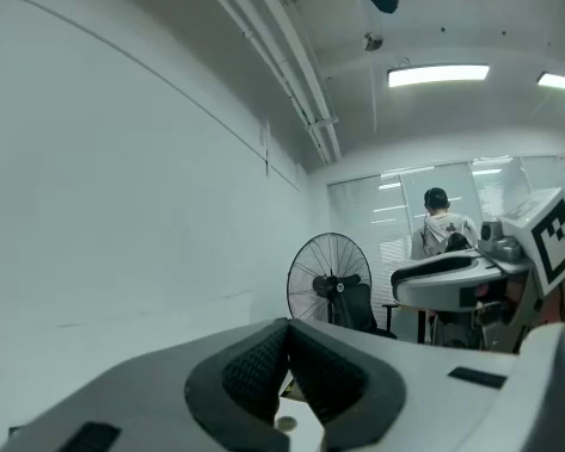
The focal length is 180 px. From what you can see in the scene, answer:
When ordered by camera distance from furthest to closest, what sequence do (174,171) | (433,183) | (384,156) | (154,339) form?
(384,156) → (433,183) → (174,171) → (154,339)

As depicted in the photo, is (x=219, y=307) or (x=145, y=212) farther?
(x=219, y=307)

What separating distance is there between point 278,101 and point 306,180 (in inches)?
47.25

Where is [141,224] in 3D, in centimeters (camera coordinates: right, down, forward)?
(-53.3, -0.5, 58.6)

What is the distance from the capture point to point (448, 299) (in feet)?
0.360

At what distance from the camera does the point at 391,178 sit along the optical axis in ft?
7.556

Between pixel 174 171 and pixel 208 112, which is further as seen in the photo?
pixel 208 112

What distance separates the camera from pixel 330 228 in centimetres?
253.2

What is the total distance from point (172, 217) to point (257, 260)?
2.240 ft

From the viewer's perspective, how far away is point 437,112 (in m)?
2.034

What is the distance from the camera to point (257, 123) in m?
1.583

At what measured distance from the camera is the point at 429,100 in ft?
6.866

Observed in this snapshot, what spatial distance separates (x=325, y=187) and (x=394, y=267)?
1.517 m

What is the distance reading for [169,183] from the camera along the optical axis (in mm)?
712

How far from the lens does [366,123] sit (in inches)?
99.66

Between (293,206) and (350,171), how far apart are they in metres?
1.201

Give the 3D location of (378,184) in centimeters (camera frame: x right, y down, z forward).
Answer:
(137.6, -60.7, 238.2)

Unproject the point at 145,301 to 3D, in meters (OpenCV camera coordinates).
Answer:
(-0.509, 0.278, 0.548)

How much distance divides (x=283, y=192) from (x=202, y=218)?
1113 mm

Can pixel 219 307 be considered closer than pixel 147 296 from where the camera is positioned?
No

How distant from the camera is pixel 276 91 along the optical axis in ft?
6.948

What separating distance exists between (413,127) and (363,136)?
0.819 meters

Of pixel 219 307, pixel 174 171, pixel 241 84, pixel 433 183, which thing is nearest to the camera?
pixel 174 171
